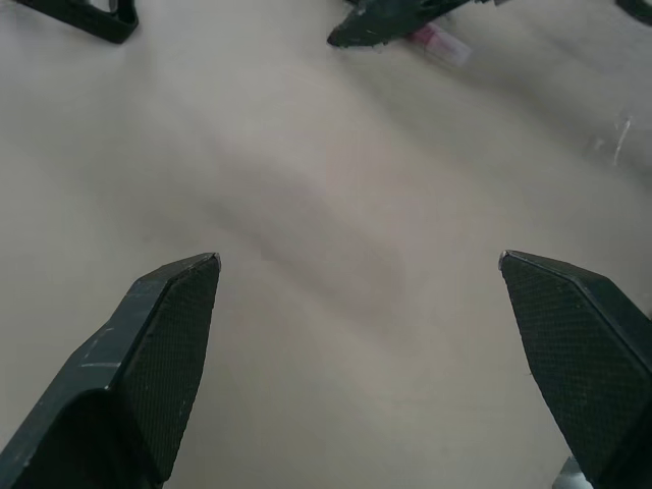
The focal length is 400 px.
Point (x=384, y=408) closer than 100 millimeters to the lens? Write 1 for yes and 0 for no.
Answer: 0
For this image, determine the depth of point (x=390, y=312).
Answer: 176 millimeters
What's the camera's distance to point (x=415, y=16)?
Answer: 182 millimeters
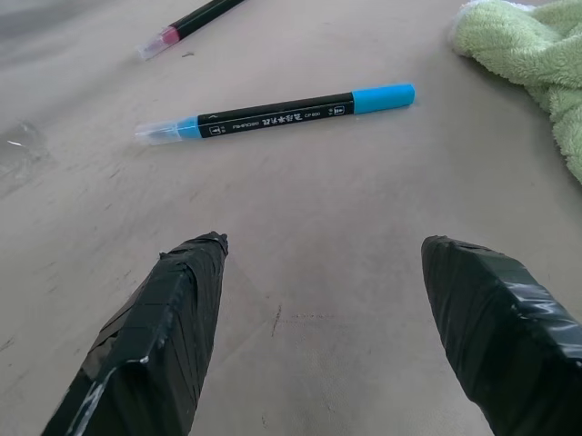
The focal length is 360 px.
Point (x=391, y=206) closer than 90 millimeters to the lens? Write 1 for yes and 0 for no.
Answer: 0
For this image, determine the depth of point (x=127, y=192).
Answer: 174 millimeters
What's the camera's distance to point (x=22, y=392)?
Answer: 120 millimeters
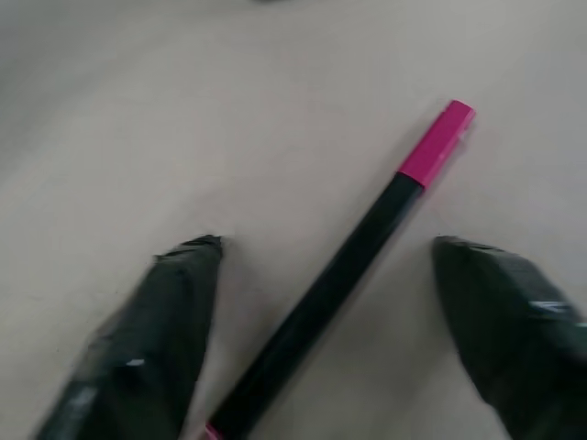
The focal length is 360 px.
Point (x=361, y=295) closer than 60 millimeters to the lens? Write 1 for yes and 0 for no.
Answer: 0
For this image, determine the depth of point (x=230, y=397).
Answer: 87 millimeters
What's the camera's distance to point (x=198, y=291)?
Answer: 77 millimeters
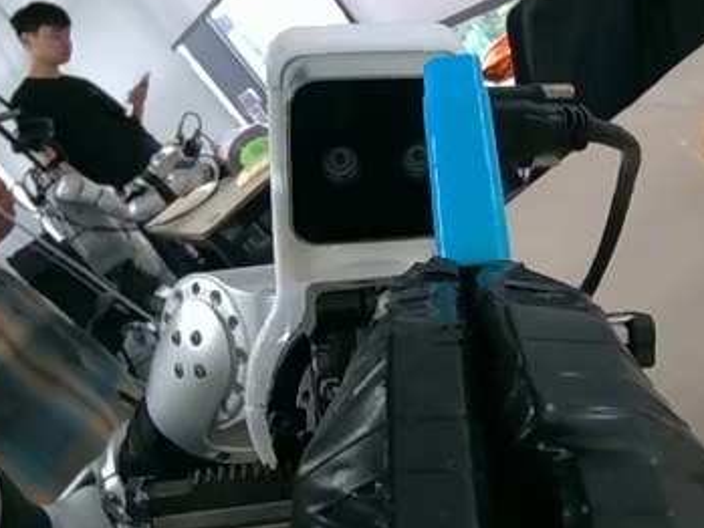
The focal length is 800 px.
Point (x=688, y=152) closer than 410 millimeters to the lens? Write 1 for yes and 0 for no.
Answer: 0
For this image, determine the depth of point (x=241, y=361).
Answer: 282 millimeters
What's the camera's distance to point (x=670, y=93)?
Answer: 655 millimeters
